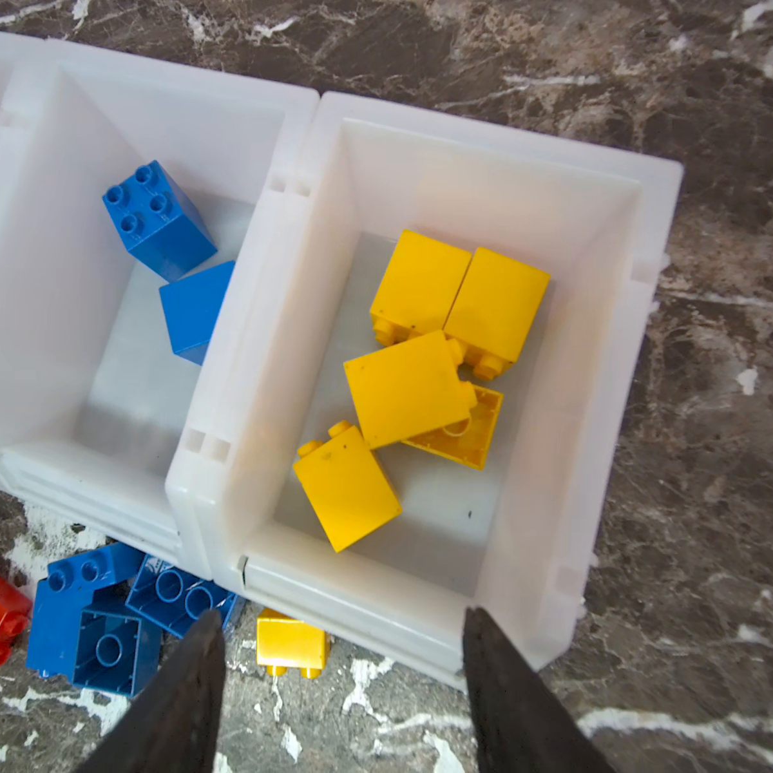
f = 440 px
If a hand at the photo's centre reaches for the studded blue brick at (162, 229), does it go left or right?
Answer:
Left
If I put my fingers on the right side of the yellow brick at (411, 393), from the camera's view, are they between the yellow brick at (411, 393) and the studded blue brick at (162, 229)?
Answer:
No
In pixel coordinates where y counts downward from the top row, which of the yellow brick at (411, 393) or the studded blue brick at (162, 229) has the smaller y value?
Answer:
The studded blue brick
